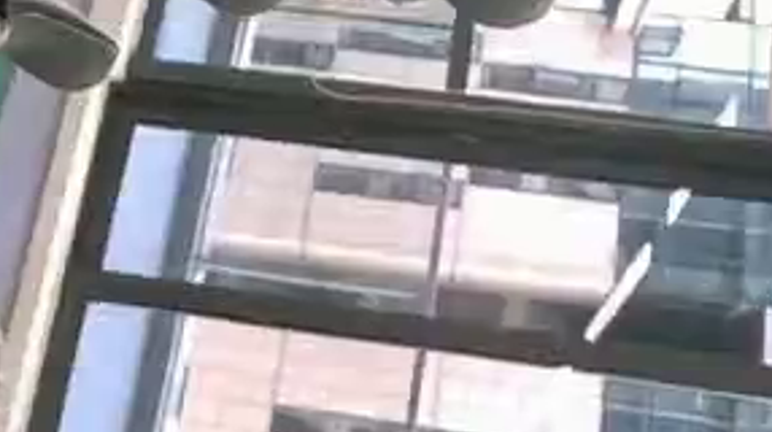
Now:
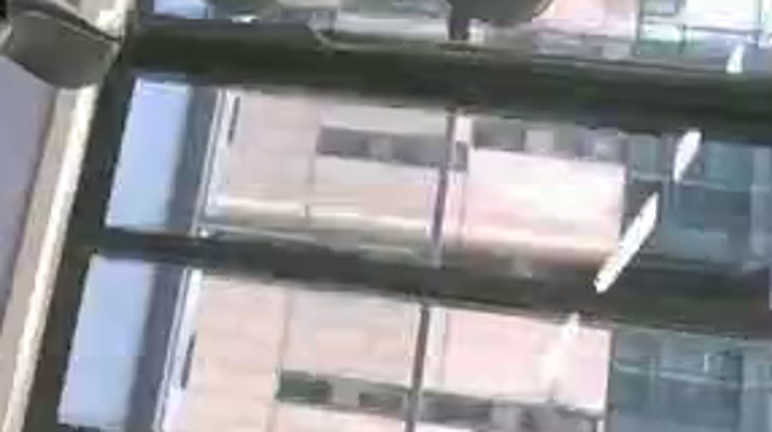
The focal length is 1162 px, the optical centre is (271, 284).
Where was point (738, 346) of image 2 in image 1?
[731, 396]
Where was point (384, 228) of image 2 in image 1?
[380, 265]
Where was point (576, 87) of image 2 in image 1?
[571, 139]
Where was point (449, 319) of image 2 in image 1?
[444, 360]
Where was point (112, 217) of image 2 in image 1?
[108, 261]
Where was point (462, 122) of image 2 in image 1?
[459, 165]
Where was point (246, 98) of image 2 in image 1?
[245, 139]
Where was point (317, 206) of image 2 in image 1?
[313, 243]
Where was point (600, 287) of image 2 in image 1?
[593, 335]
